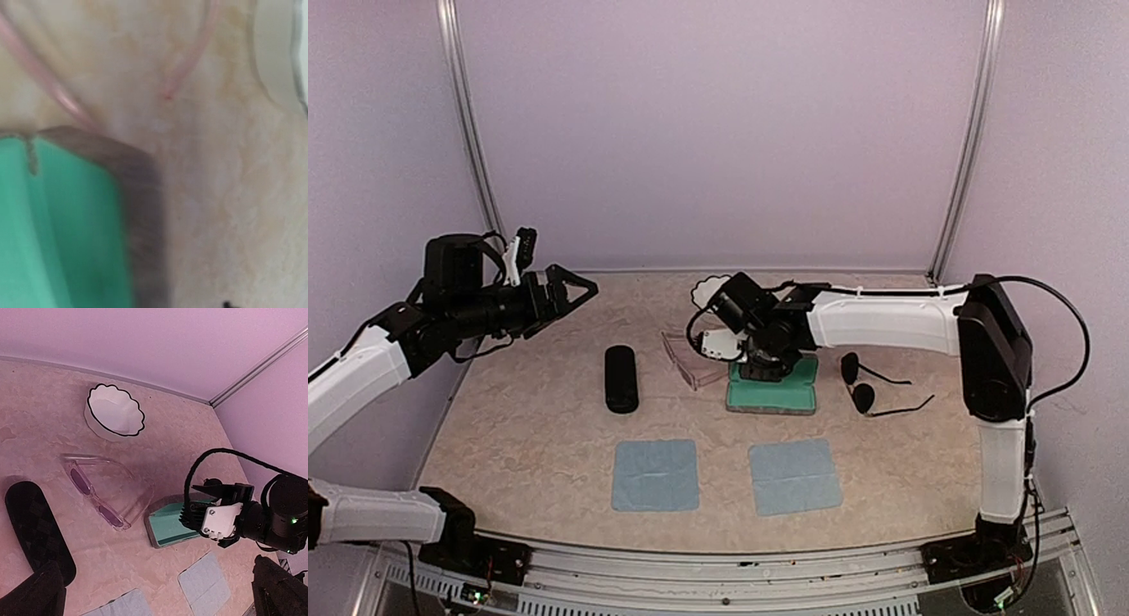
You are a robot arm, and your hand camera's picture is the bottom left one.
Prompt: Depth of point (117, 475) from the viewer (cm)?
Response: 44.4 cm

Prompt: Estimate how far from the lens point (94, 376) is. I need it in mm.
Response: 537 mm

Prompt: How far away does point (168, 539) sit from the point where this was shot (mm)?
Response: 438 mm

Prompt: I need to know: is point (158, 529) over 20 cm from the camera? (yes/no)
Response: yes

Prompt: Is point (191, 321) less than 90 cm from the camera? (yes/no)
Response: yes

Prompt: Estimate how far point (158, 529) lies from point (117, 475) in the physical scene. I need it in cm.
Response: 13.4 cm

